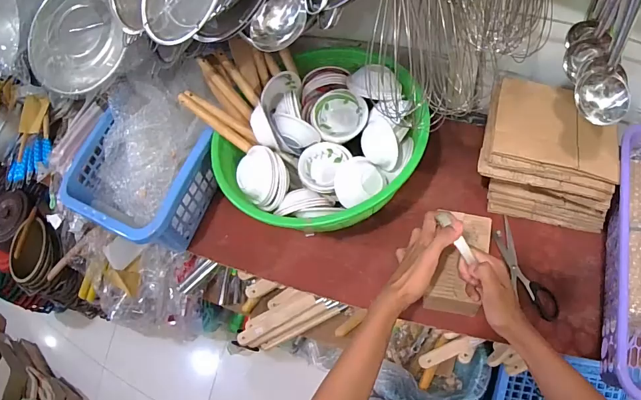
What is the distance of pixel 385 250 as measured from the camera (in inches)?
24.88

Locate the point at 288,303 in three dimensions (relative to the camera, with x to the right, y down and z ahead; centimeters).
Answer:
(-8.8, 25.9, 102.1)

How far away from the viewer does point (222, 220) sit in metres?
0.74

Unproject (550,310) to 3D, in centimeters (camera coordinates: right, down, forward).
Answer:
(34.5, 17.3, 53.8)

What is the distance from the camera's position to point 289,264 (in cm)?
66.4

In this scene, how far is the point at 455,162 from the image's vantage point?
2.241ft

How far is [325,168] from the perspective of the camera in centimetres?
66.1

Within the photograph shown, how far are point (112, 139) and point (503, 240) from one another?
74.7 cm

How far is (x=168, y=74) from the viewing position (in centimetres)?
75.9

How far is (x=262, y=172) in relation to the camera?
2.039 feet

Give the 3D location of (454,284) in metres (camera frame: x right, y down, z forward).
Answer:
(0.176, 0.114, 0.517)

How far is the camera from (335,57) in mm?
710

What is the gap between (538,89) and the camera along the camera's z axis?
1.862 feet
